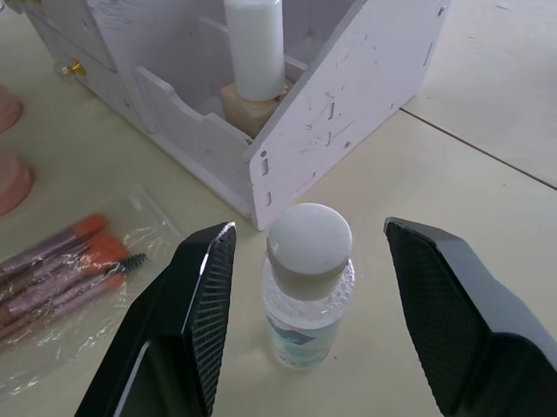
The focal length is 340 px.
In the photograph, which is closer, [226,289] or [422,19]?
[226,289]

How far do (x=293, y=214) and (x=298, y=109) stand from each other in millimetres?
84

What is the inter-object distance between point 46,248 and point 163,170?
0.298 feet

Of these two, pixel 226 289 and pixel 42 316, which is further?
pixel 42 316

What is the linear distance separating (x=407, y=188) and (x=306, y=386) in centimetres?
14.5

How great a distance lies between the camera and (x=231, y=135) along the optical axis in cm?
17.3

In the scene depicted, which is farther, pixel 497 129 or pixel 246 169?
pixel 497 129

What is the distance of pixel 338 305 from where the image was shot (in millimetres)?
109

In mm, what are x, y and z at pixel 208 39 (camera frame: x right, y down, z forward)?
(-48, -113, 231)

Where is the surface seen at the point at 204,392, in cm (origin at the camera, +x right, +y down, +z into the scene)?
(-1.5, 3.7, 6.7)

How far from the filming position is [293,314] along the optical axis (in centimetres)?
11.0

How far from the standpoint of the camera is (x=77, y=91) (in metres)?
0.32

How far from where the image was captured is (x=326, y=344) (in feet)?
0.46

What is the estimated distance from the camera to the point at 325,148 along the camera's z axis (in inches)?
8.58

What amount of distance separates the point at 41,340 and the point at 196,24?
0.22 metres

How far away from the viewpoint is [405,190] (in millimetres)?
239

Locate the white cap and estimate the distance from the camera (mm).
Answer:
(310, 240), 93 mm

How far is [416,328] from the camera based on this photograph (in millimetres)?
87
